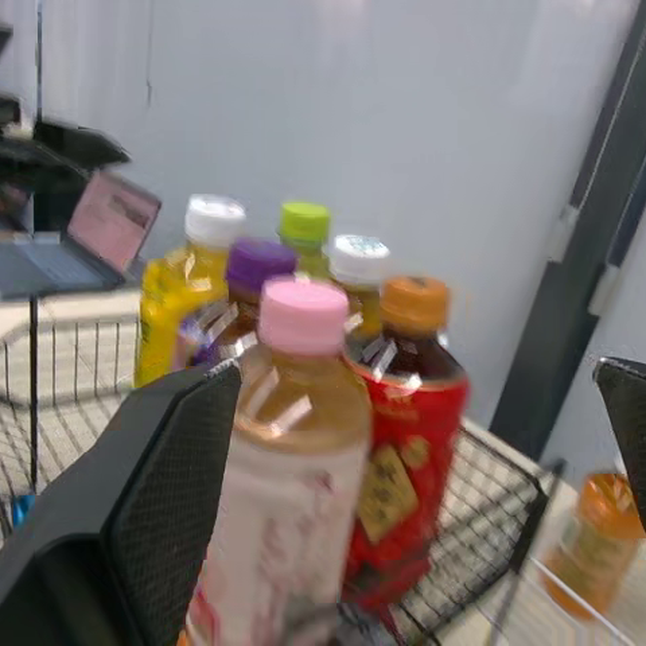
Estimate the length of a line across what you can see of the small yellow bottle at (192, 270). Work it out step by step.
Real size ≈ 14.1 cm
Opposite edges: (136, 363), (235, 202)
Size in the image = √((235 - 136)² + (363 - 202)²) = 189 px
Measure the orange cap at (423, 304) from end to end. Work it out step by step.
Real size ≈ 2.9 cm
Opposite edges: (381, 302), (447, 306)
Size in the image = √((447 - 381)² + (306 - 302)²) = 66 px
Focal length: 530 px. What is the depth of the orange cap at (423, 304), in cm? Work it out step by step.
Depth = focal length · real size / size in the image = 530 · 2.9 / 66 = 23.3 cm
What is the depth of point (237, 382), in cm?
10.0
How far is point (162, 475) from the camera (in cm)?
6.6
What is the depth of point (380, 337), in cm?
24.0
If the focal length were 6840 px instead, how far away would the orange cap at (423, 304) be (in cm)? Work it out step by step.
Depth = focal length · real size / size in the image = 6840 · 2.9 / 66 = 300.5 cm
